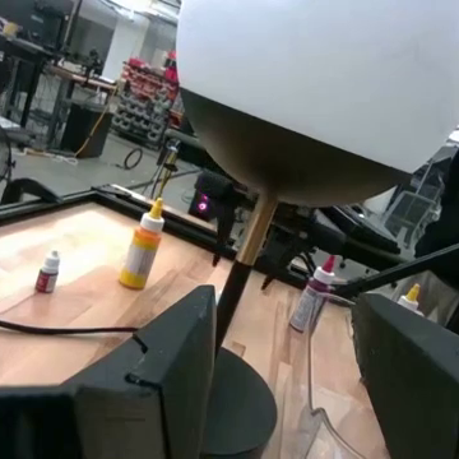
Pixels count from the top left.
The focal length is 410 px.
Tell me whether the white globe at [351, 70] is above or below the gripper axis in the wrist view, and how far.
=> 6.2 cm up.
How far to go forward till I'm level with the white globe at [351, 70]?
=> Roughly 16.3 cm.
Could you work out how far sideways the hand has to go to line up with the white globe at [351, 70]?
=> 4.8 cm right.
